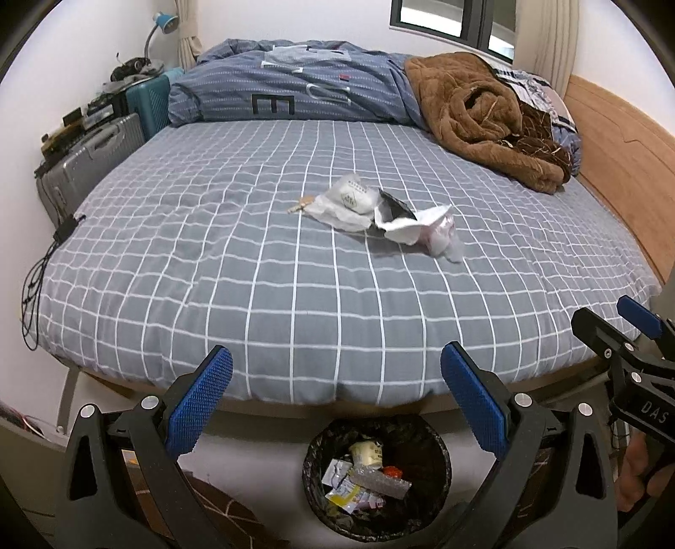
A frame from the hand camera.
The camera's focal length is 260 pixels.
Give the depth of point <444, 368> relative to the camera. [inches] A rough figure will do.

4in.

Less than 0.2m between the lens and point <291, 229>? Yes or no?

No.

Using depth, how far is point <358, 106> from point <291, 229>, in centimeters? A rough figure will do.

68cm.

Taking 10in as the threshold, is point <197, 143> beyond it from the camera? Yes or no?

Yes.

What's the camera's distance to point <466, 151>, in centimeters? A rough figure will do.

67cm.

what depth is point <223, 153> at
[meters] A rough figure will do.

0.57m.

